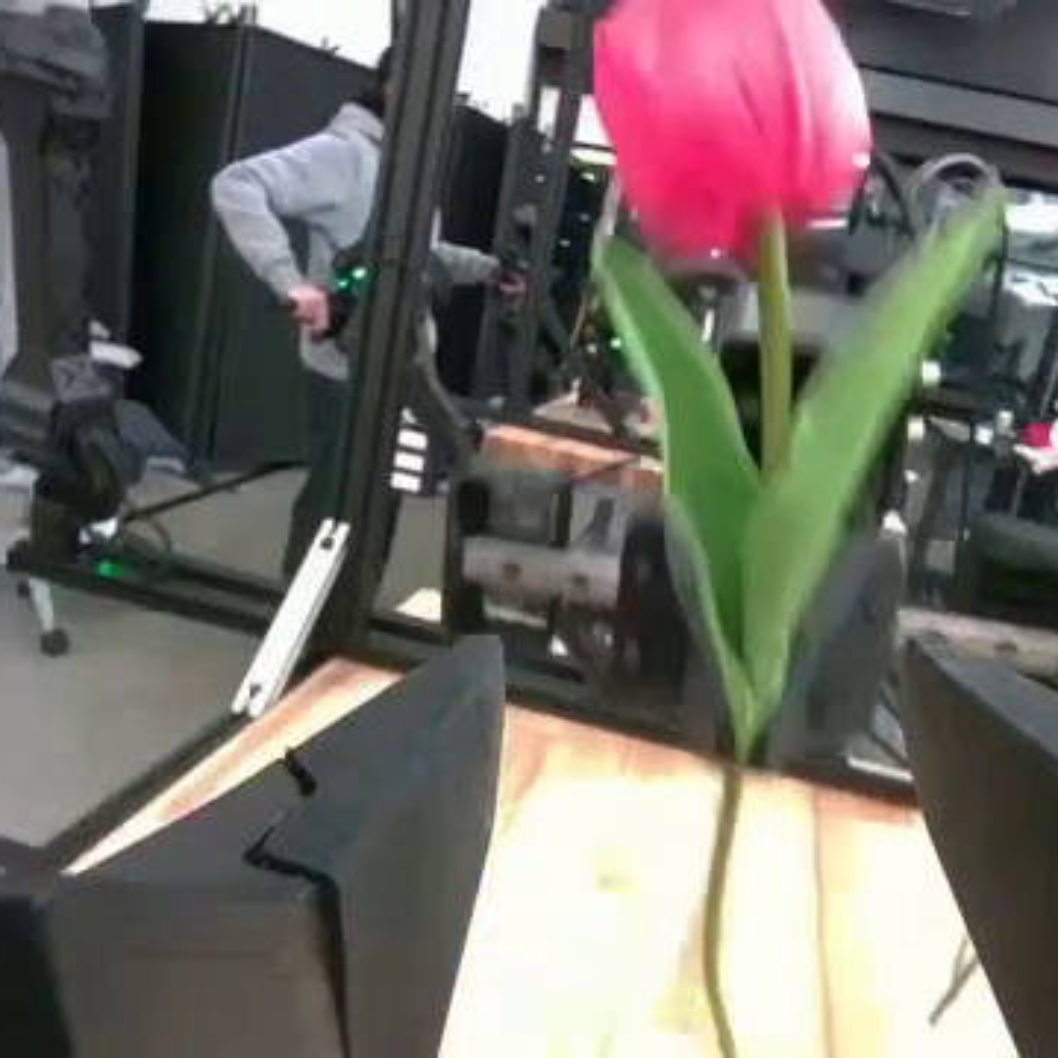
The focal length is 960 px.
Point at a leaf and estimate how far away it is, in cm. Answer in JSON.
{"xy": [859, 386], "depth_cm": 16.0}
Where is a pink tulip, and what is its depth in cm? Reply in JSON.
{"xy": [730, 86], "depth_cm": 13.0}
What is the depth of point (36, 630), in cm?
239.7
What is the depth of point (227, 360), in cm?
345.4
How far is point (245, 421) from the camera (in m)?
3.533
